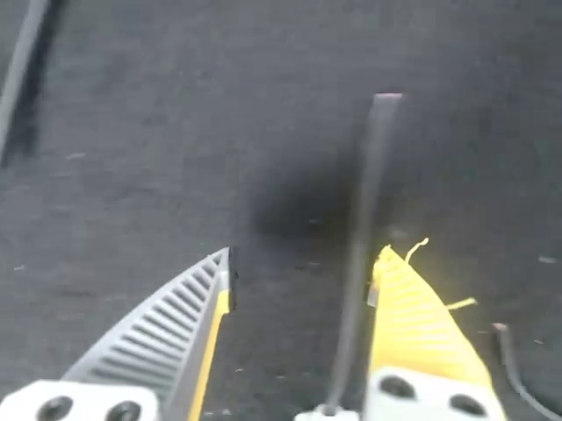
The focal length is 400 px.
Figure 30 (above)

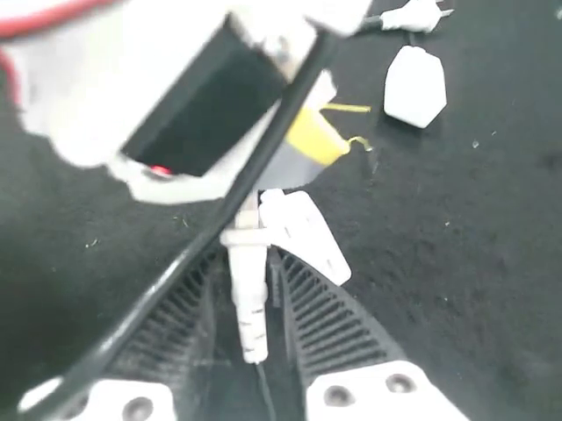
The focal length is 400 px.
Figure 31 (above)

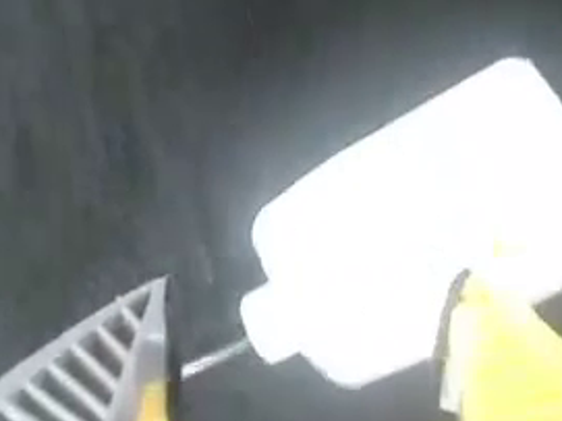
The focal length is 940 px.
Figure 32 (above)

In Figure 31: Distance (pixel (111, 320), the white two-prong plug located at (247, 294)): 3.3 in
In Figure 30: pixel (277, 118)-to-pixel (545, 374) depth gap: 2.0 in
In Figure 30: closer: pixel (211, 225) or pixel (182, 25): pixel (182, 25)
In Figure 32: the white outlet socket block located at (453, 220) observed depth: 5.4 in
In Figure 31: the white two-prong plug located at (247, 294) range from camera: 4.5 in
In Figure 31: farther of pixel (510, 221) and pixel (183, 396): pixel (510, 221)
